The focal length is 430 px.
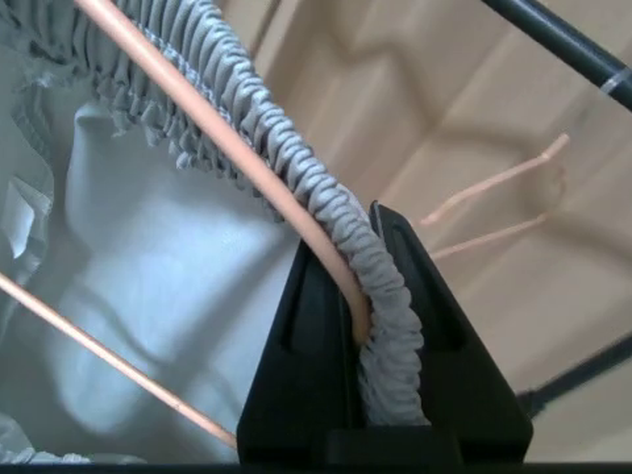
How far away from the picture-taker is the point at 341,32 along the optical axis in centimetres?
59.7

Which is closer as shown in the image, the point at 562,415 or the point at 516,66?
the point at 516,66

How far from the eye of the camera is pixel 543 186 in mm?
573

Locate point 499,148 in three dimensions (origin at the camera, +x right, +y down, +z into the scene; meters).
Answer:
(0.248, -0.120, 0.575)

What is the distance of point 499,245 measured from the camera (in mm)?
642

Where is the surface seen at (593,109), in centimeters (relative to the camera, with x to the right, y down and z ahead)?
(33.1, -15.2, 50.4)

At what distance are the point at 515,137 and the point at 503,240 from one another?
157 millimetres

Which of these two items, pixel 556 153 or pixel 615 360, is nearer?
pixel 615 360

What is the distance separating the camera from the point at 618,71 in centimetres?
29.9

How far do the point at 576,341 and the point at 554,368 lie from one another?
64 millimetres

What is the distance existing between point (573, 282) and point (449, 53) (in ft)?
1.201

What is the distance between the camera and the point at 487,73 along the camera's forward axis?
1.763 feet

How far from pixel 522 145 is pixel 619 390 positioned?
43.1 cm

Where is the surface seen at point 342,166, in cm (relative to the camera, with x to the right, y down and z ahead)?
(4.4, -11.5, 70.4)

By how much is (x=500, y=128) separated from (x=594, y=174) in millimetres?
129

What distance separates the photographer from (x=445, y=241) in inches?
26.88

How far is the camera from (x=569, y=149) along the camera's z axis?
1.753 feet

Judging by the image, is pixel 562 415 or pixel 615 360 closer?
pixel 615 360

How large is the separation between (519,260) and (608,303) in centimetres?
13.3

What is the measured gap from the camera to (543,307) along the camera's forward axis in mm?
650

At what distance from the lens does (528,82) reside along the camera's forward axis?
521 millimetres
